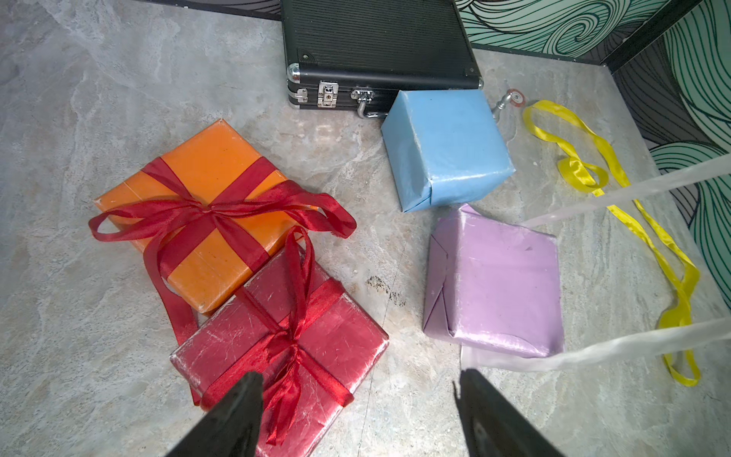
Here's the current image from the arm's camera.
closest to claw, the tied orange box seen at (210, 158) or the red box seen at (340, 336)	the red box
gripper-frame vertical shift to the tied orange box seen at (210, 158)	0.04 m up
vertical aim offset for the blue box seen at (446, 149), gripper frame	0.03 m up
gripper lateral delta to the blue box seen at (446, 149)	0.11 m to the right
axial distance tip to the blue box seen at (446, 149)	0.26 m
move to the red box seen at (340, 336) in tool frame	0.02 m to the left, 0.09 m down and 0.10 m forward
